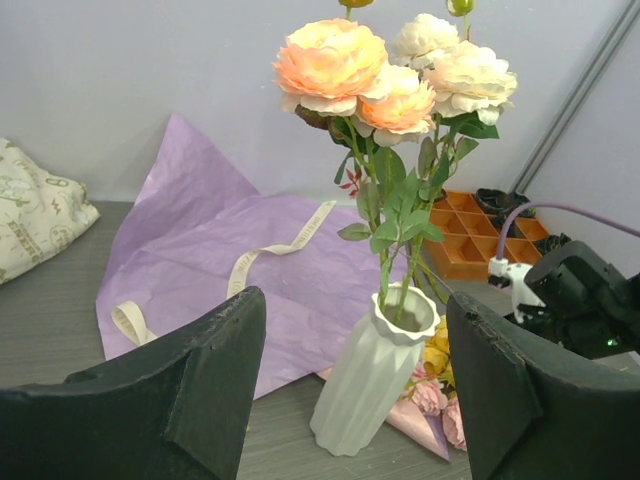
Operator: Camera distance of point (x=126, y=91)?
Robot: 0.696 metres.
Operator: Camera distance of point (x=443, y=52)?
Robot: 0.371 metres.
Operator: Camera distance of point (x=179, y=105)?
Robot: 0.732 metres.
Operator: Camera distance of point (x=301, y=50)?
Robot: 0.255 metres.
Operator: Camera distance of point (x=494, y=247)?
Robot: 0.927 metres.
